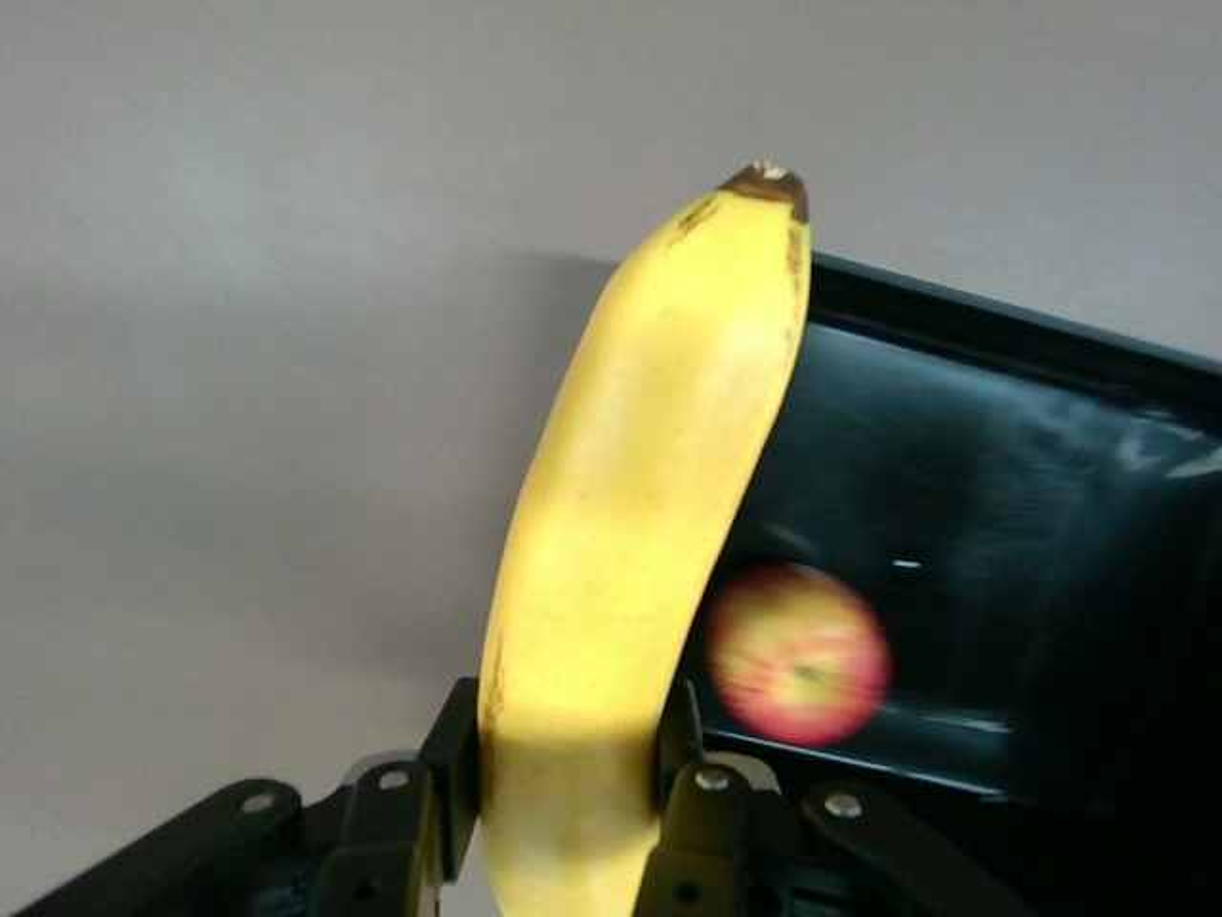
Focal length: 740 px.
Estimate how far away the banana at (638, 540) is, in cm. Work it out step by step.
True span ≈ 3.6 cm
Edge pixels: (517, 507), (714, 562)
Apparent span = √((714 − 517)² + (562 − 507)²) = 205 px
Distance from the camera = focal length × true span / apparent span = 740 × 3.6 / 205 = 13.0 cm
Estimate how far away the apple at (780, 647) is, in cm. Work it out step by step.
True span ≈ 8.0 cm
Edge pixels: (714, 611), (879, 702)
Apparent span = √((879 − 714)² + (702 − 611)²) = 188 px
Distance from the camera = focal length × true span / apparent span = 740 × 8.0 / 188 = 31.5 cm
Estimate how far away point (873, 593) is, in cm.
37.2
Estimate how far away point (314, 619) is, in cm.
37.5
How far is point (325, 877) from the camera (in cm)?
8.7
